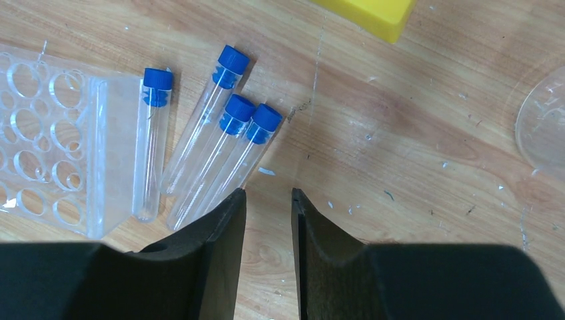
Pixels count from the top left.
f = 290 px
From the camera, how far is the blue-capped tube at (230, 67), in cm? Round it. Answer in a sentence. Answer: The camera is separated from the blue-capped tube at (230, 67) by 13cm.
